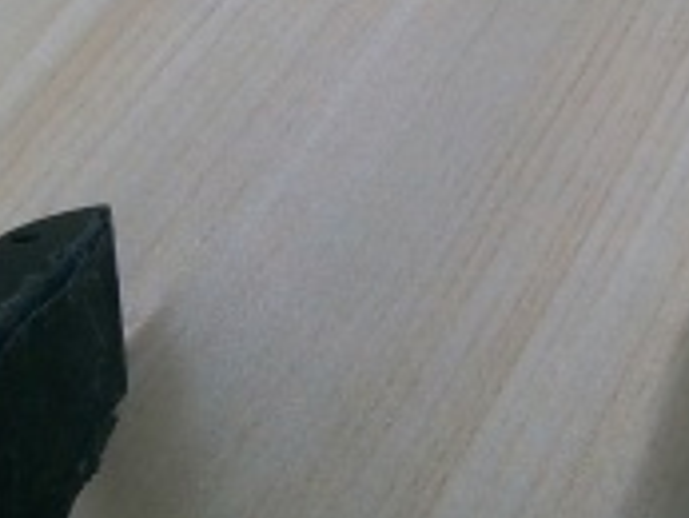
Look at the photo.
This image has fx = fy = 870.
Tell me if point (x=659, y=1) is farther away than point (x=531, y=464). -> Yep.
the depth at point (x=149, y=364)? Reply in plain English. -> It's 11 centimeters away.
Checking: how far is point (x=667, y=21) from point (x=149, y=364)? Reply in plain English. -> I get 9 centimeters.
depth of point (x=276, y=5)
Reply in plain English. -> I'd say 13 centimeters.
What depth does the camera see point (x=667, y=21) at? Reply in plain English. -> About 13 centimeters from the camera.
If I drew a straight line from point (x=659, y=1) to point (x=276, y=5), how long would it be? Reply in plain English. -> They're about 6 centimeters apart.
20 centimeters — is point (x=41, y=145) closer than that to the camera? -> Yep.
